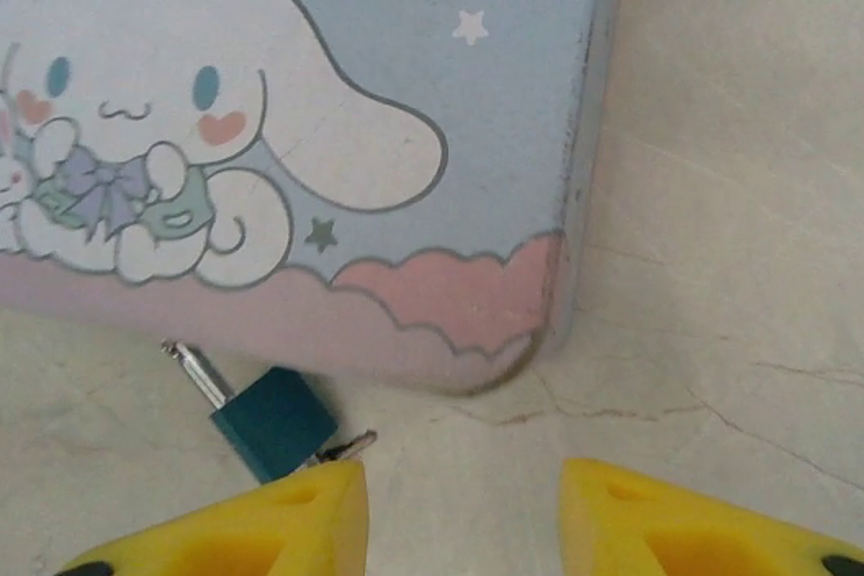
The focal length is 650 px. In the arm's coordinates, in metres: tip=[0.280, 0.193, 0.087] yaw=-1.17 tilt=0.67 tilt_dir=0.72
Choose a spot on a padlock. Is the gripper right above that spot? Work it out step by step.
Padlock: pixel (274, 421)
Spot straight below the gripper: (531, 434)
Gap right in the picture: about -0.065 m
Gap up in the picture: about 0.004 m
Picture right, in the arm's axes = (cos(yaw), sin(yaw)) = (cos(-1.17), sin(-1.17)) = (0.390, -0.921)
Picture up, in the arm's axes = (-sin(yaw), cos(yaw)) = (0.921, 0.390)
Move = gap right * picture right + gap up * picture up = -0.065 * (0.390, -0.921) + 0.004 * (0.921, 0.390) = (-0.022, 0.061) m
Goal = tip + move = (0.280, 0.193) + (-0.022, 0.061) = (0.258, 0.254) m
Length of the move = sqrt((-0.022)^2 + 0.061^2) = 0.065 m
Lined up (within 0.02 m)? 0.065 >= 0.02, so no
